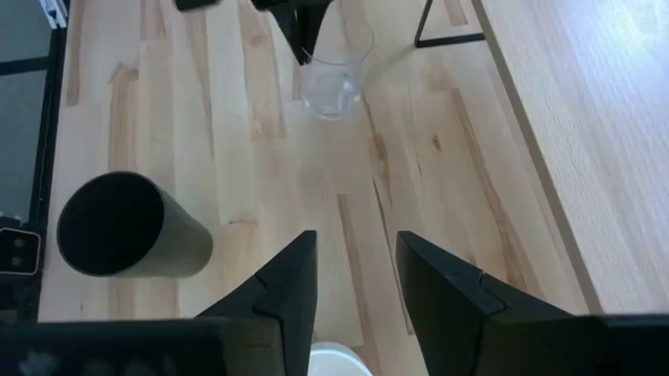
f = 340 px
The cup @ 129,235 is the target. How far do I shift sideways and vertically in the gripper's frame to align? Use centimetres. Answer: left 19.2; down 8.9
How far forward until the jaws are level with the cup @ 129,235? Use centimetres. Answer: 17.0
